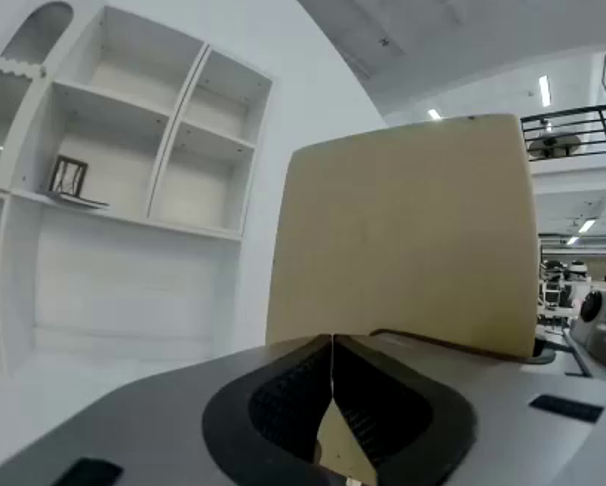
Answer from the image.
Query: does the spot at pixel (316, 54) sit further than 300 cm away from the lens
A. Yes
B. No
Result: B. No
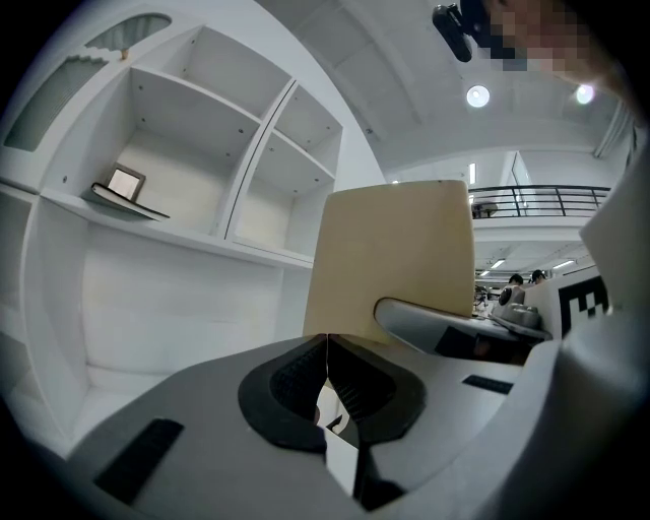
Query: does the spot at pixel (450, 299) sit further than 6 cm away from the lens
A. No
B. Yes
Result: B. Yes
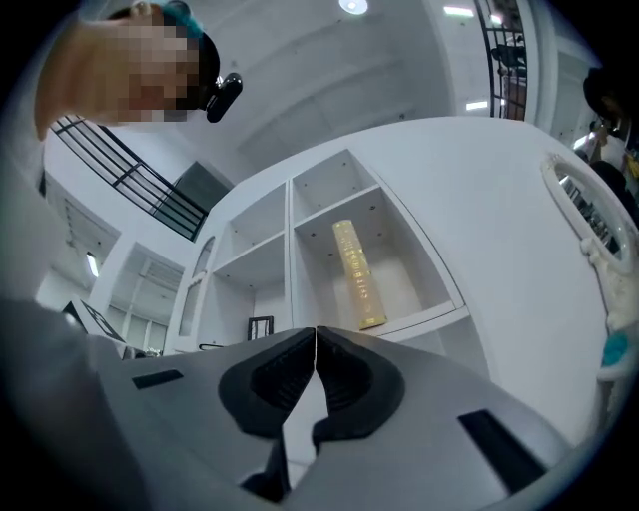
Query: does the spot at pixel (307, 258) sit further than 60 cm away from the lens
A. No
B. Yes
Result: A. No
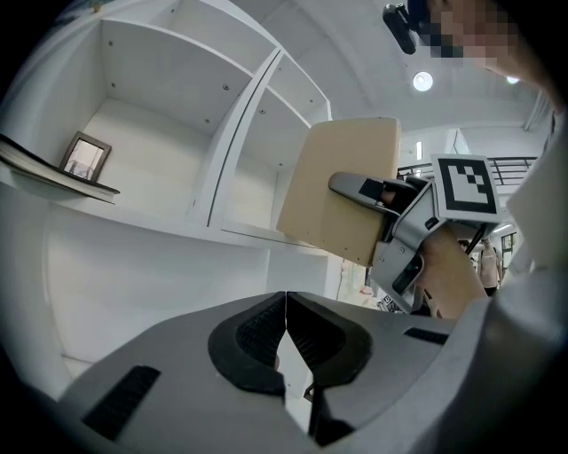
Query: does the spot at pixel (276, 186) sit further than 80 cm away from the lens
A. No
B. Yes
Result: A. No
